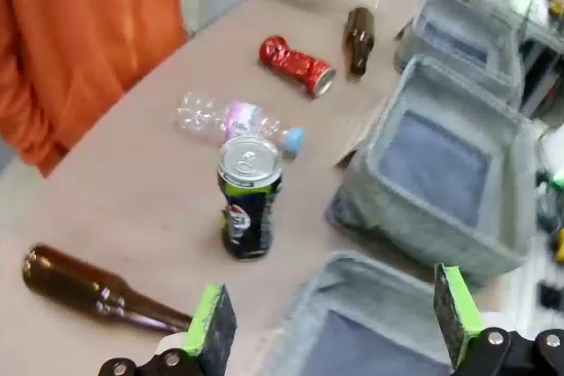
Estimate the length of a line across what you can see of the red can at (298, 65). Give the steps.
True size ≈ 13.0 cm
Endpoints: (263, 41), (329, 87)
Size in the image = sqrt((329 - 263)^2 + (87 - 41)^2) = 80 px
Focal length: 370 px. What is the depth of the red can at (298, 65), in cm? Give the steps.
Distance from the camera = focal length * true size / size in the image = 370 * 13.0 / 80 = 60.1 cm
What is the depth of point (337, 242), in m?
0.43
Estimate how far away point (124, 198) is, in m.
0.41
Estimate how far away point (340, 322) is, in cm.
37.5
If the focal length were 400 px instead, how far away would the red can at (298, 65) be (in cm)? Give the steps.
Distance from the camera = focal length * true size / size in the image = 400 * 13.0 / 80 = 65.0 cm
